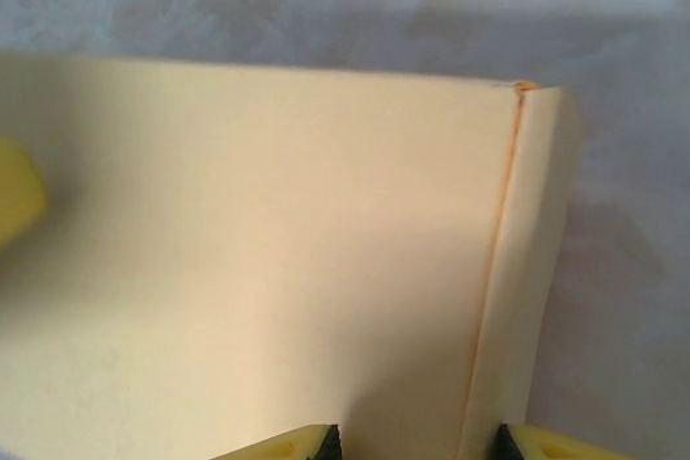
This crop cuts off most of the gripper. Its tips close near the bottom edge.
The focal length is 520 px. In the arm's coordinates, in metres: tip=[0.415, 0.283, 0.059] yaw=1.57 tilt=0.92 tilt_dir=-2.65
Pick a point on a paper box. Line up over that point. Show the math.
Paper box: at (274, 250)
Spot straight below the gripper: (418, 450)
Offset right in the image: about -0.026 m
Offset up in the image: about 0.040 m
Image right, in the arm's axes = (cos(yaw), sin(yaw)) = (cos(1.57), sin(1.57)) = (0.001, 1.000)
Image up, in the arm's axes = (-sin(yaw), cos(yaw)) = (-1.000, 0.001)
Move = offset right * image right + offset up * image up = -0.026 * (0.001, 1.000) + 0.040 * (-1.000, 0.001) = (-0.040, -0.026) m
New position = tip + move = (0.415, 0.283) + (-0.040, -0.026) = (0.375, 0.257) m
Length of the move = sqrt((-0.040)^2 + (-0.026)^2) = 0.048 m
Lined up before the move (within 0.02 m)? 0.048 >= 0.02, so no
